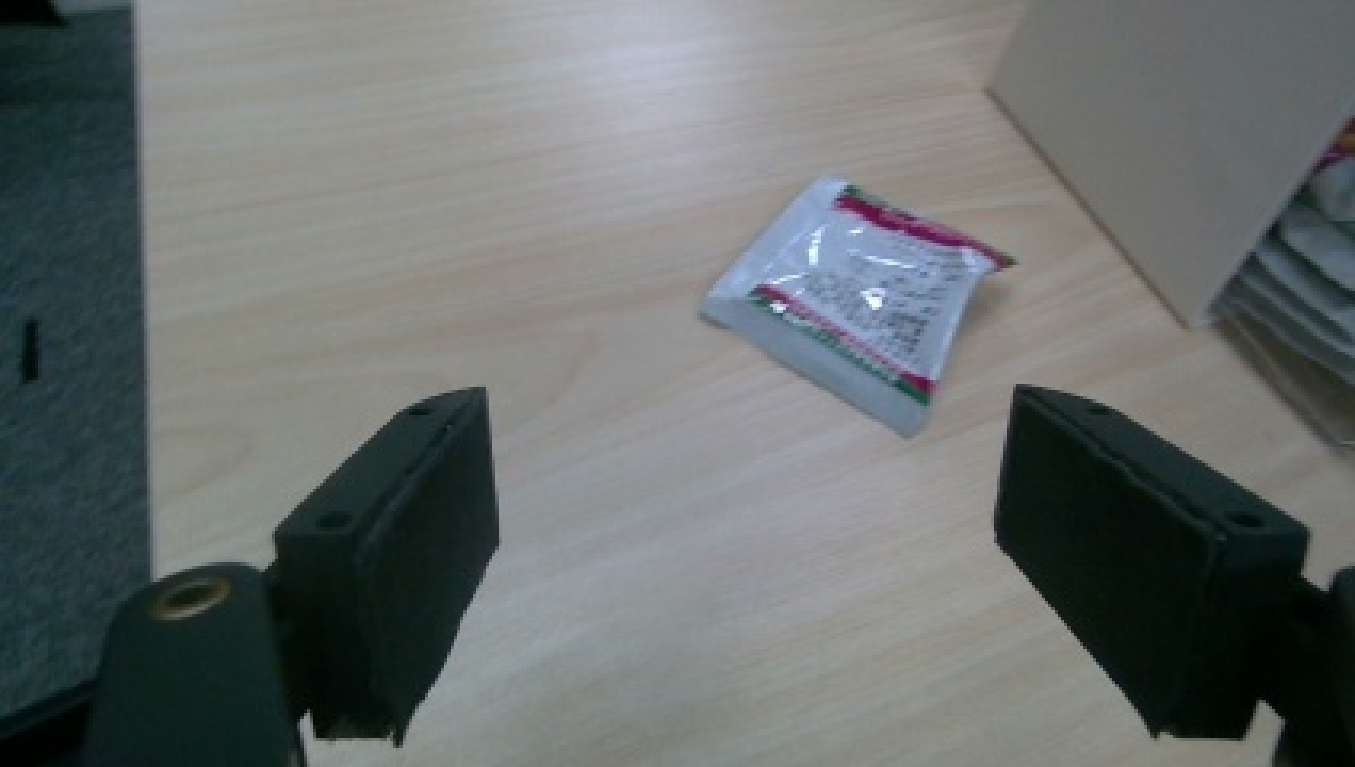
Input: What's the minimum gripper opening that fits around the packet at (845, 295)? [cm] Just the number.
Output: 6.6
